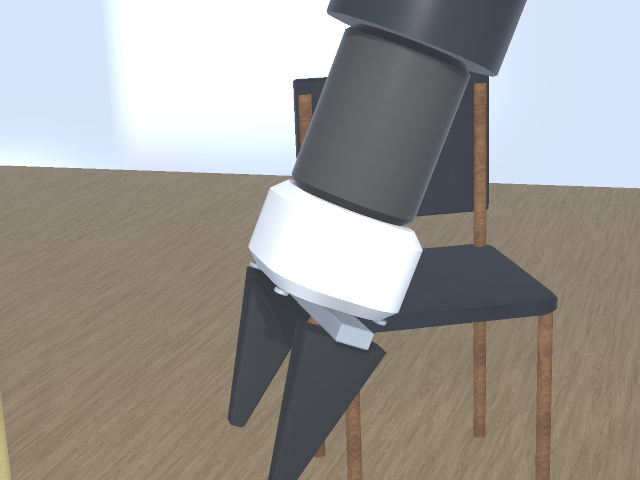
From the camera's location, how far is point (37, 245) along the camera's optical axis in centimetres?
434.5

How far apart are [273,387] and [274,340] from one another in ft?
8.22

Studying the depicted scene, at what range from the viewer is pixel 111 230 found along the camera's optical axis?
452.6 cm

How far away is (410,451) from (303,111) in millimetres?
813

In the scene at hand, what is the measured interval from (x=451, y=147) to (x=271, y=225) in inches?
80.39

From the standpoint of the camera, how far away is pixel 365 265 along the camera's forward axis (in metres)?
0.36

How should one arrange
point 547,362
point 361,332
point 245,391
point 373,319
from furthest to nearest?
1. point 547,362
2. point 245,391
3. point 373,319
4. point 361,332

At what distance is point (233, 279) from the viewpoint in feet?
12.54

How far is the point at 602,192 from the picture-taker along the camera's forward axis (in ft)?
15.89

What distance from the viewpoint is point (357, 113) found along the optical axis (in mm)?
361

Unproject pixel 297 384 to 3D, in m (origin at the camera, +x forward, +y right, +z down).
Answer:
(0.354, -0.007, 0.046)

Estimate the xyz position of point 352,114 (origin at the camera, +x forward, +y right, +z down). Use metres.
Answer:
(0.362, 0.011, -0.041)

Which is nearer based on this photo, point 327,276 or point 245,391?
point 327,276

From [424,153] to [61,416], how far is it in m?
2.54

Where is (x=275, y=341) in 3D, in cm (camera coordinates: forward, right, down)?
(42.0, -1.7, 3.8)

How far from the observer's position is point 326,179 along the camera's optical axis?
1.197 feet

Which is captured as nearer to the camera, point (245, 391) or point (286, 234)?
point (286, 234)

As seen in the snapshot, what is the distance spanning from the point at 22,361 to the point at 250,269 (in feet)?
9.41

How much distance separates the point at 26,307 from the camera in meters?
3.61

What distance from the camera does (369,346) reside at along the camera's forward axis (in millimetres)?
360

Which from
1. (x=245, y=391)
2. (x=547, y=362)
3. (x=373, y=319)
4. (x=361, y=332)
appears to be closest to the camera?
(x=361, y=332)

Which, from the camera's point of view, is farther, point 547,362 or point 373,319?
point 547,362

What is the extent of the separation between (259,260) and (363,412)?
238.9cm
